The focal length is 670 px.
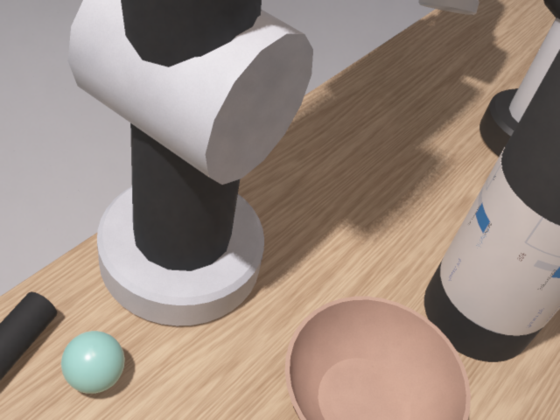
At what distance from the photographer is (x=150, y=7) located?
311 millimetres

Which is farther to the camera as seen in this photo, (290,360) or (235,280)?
(235,280)

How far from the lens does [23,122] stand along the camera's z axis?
1434 mm

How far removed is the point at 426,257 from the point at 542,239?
16.7cm

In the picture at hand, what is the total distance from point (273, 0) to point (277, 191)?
56.37 inches

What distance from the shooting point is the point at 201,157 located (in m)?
0.34

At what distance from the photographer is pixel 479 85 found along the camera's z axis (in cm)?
73.5

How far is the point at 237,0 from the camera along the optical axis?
1.031ft

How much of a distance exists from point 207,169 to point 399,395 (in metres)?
0.23

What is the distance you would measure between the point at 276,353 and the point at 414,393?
0.332ft

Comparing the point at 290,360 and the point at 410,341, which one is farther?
the point at 410,341

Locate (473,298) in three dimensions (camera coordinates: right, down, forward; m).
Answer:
(0.135, 0.062, 0.463)

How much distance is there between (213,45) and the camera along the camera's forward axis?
0.33 m

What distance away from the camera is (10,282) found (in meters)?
1.17

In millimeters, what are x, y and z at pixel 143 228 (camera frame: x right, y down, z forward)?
(-93, 13, 453)

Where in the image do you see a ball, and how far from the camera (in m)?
(93, 361), 0.415 m

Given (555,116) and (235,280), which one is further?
(235,280)

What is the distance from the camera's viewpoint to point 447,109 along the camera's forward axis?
0.70m
